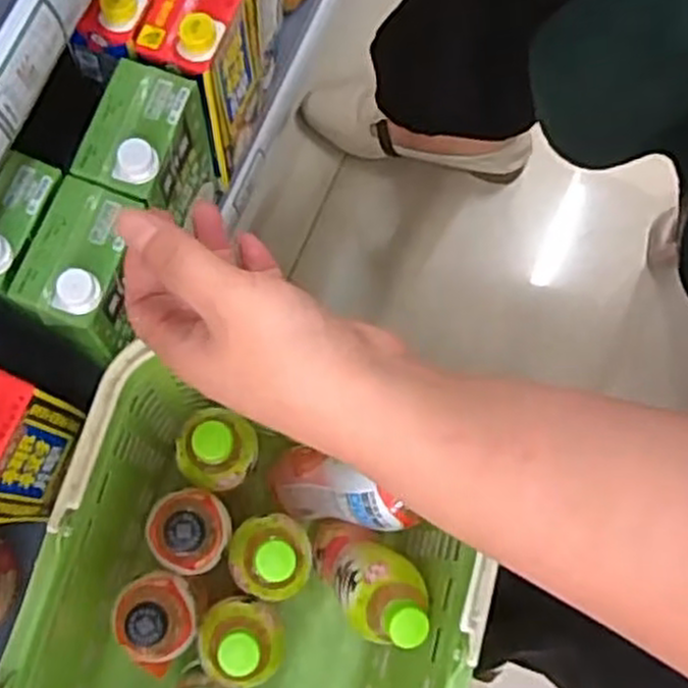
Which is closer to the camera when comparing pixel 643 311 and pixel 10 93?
pixel 10 93

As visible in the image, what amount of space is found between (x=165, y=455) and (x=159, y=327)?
1.448 ft

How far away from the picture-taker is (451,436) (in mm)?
285

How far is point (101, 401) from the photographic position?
55.5cm

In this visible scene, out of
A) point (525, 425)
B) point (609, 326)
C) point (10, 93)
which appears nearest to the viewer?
point (525, 425)

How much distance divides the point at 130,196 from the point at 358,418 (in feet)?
0.98

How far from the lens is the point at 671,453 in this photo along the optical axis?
0.936 feet

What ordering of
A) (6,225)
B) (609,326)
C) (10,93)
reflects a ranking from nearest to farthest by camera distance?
(10,93) → (6,225) → (609,326)

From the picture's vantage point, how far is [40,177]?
0.52 metres

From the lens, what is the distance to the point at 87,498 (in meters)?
0.55

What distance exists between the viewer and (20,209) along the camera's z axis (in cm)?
51.1

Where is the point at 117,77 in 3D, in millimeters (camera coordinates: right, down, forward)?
(-157, -184, 541)

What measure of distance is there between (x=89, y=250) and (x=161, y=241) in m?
0.23

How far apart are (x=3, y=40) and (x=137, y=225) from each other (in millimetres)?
156

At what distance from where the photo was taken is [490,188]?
0.88m

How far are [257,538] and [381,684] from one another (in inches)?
7.57

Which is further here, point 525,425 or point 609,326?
point 609,326

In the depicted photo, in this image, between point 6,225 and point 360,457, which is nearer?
point 360,457

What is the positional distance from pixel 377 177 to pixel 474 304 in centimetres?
17.2

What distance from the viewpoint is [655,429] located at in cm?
29.5

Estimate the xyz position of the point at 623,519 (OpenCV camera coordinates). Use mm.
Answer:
(88, 56, 266)

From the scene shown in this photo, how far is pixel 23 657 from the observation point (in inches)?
20.53

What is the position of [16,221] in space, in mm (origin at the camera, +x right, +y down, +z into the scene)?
(-216, -81, 510)
